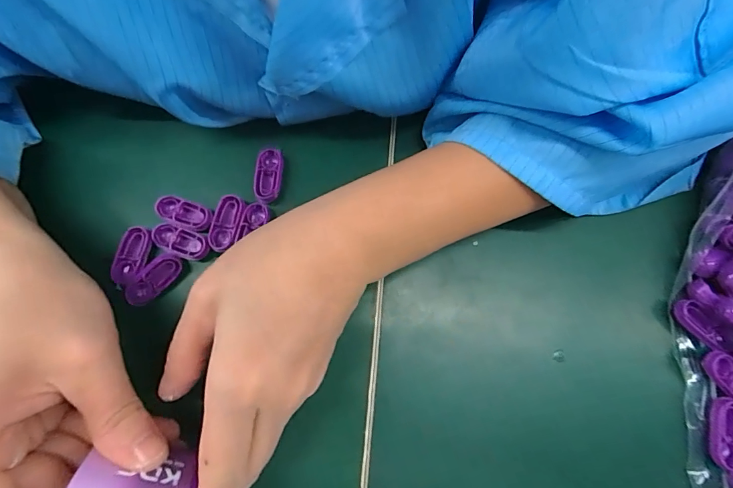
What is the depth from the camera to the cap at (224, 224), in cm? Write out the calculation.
Edge pixels: (233, 194), (218, 253)
Physical size parallel to the image plane ≈ 3.6 cm
Size in pixels = sqrt((233 - 218)^2 + (253 - 194)^2) = 61 px
Focal length ≈ 410 px
Depth = focal length * physical size / size in pixels = 410 * 3.6 / 61 = 24.2 cm
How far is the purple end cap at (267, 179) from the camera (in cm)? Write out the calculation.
Edge pixels: (271, 147), (265, 203)
Physical size parallel to the image plane ≈ 3.5 cm
Size in pixels = sqrt((271 - 265)^2 + (203 - 147)^2) = 56 px
Depth = focal length * physical size / size in pixels = 410 * 3.5 / 56 = 25.6 cm
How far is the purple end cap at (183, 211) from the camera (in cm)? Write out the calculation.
Edge pixels: (155, 203), (211, 222)
Physical size parallel to the image plane ≈ 3.6 cm
Size in pixels = sqrt((211 - 155)^2 + (222 - 203)^2) = 59 px
Depth = focal length * physical size / size in pixels = 410 * 3.6 / 59 = 25.0 cm
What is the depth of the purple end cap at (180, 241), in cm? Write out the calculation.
Edge pixels: (151, 231), (209, 252)
Physical size parallel to the image plane ≈ 3.6 cm
Size in pixels = sqrt((209 - 151)^2 + (252 - 231)^2) = 62 px
Depth = focal length * physical size / size in pixels = 410 * 3.6 / 62 = 23.8 cm
